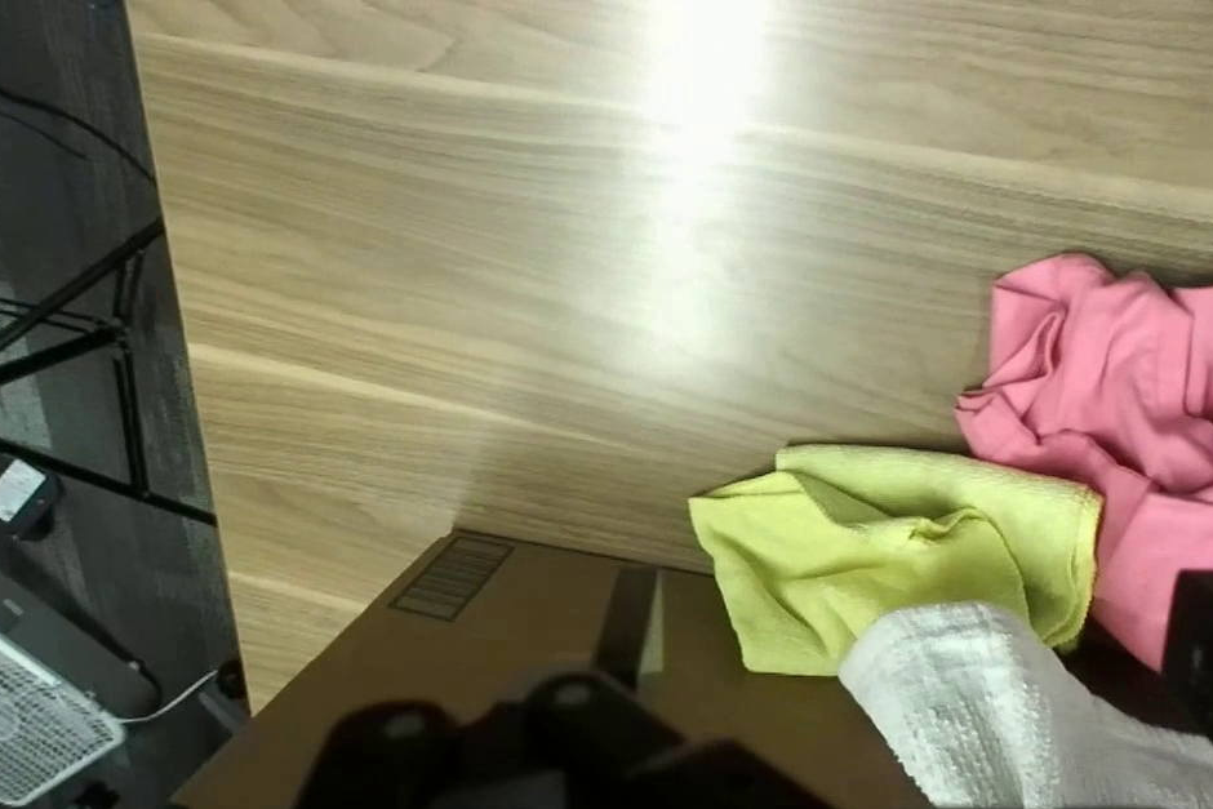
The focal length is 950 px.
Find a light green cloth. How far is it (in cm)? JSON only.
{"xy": [874, 530], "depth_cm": 43.4}
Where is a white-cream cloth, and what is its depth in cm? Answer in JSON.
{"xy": [1007, 739], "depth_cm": 36.1}
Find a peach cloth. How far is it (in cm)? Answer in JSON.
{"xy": [1162, 398], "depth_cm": 41.7}
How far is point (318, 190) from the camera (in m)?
0.500
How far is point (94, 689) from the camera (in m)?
1.813
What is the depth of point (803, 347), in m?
0.472
